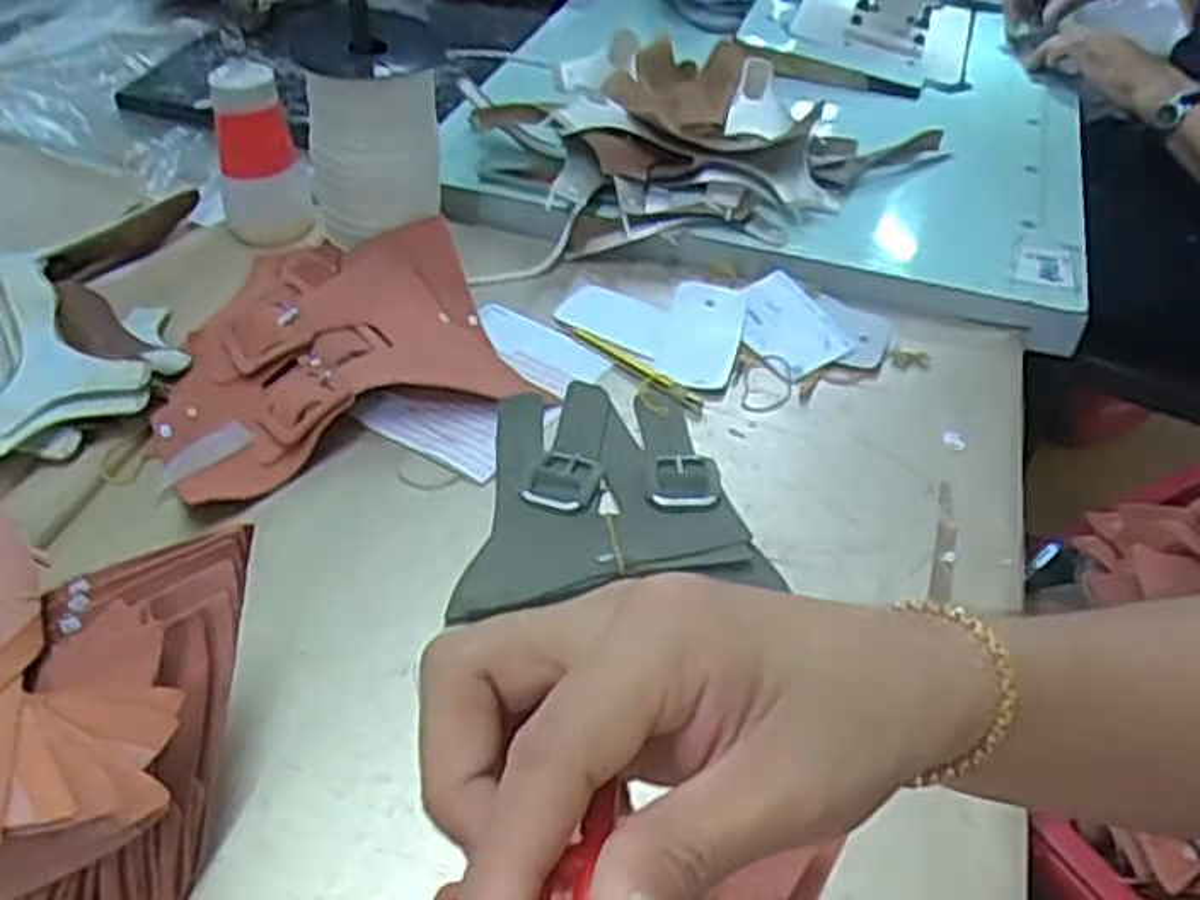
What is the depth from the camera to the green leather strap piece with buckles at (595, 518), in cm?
61.8
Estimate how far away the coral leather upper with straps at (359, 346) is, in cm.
68.1
